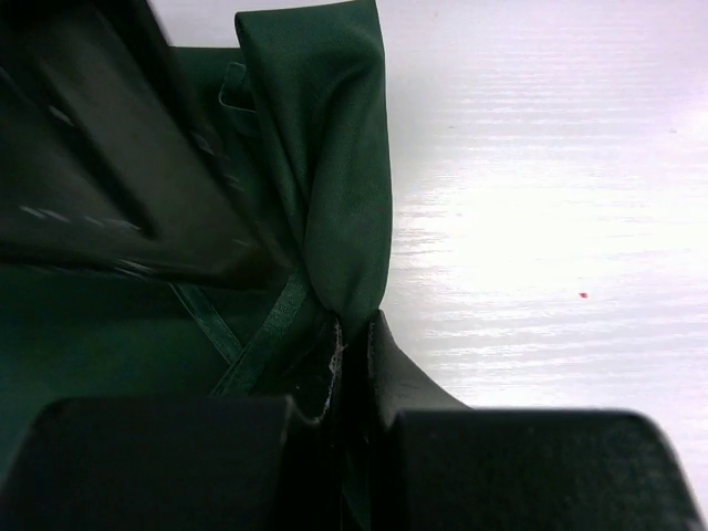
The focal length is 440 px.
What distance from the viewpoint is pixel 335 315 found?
5.68 inches

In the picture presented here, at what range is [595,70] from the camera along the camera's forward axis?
16.5cm

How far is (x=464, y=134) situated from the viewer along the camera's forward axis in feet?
0.538

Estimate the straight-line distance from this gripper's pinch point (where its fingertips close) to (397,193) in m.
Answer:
0.051

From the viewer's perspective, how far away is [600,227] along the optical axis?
15.9cm

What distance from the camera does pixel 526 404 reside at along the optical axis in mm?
154

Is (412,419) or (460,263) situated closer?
(412,419)

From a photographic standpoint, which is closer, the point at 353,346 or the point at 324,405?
the point at 324,405

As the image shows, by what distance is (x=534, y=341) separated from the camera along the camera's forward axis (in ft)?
0.511

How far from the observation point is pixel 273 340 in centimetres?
15.2

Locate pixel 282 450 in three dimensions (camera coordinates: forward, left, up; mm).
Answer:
(33, 6, -14)

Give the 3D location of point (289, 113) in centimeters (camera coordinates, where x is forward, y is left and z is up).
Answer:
(14.6, 2.4, 5.2)

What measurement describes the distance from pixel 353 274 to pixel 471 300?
0.148 ft

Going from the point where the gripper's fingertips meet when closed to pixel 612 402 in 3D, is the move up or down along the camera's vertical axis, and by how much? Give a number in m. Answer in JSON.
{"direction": "down", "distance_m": 0.029}

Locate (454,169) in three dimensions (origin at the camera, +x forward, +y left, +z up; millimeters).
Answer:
(163, -35, 37)

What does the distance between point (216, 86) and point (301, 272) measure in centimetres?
7.5

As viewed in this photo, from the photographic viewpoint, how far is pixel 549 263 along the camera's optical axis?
158 millimetres

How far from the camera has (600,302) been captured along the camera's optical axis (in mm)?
156

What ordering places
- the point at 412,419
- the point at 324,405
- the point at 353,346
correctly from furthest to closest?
the point at 353,346
the point at 324,405
the point at 412,419

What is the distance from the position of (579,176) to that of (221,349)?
0.145 meters

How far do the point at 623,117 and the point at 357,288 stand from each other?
0.120m

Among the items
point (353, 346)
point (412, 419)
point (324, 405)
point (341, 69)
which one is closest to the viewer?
point (412, 419)

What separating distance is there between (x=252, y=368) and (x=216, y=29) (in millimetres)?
133

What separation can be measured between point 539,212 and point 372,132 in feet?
0.225

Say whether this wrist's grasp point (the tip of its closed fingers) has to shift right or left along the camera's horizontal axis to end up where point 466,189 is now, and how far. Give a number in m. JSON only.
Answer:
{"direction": "right", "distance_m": 0.041}

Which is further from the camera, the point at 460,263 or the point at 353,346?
the point at 460,263

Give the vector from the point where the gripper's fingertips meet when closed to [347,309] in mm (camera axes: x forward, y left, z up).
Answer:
(-2, 2, 4)
